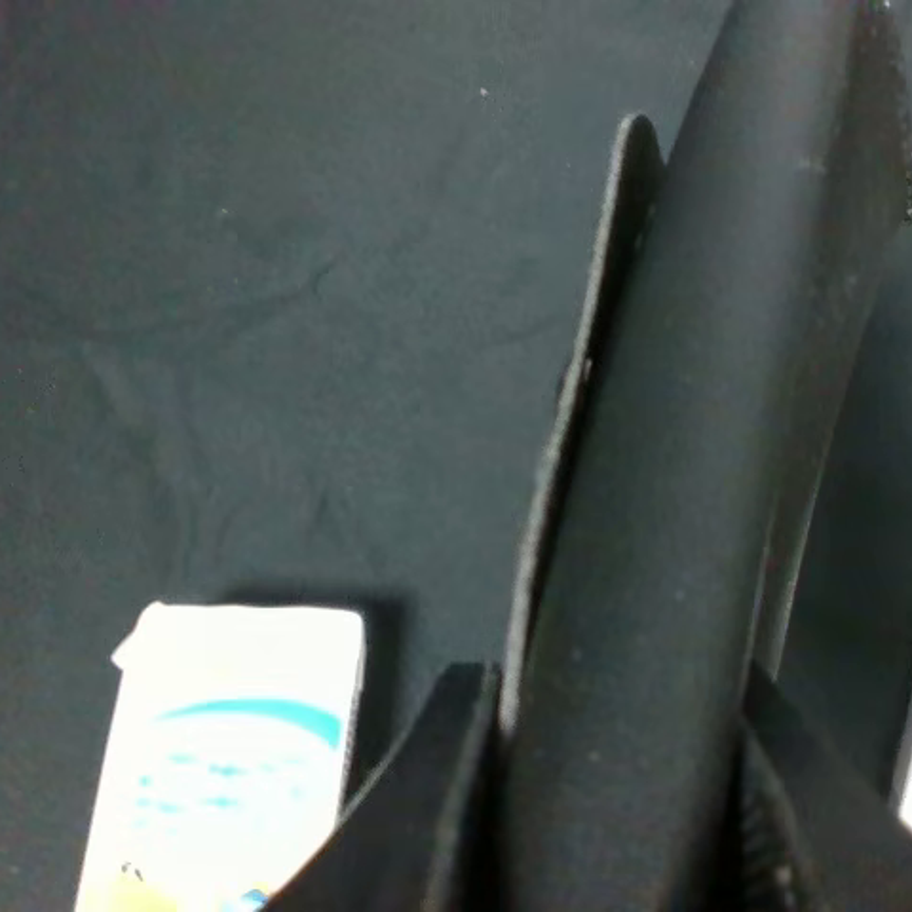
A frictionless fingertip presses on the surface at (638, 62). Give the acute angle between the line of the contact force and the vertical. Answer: Around 0°
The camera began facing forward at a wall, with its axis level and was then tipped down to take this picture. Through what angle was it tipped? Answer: Around 69°
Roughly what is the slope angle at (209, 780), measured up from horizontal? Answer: Around 1°
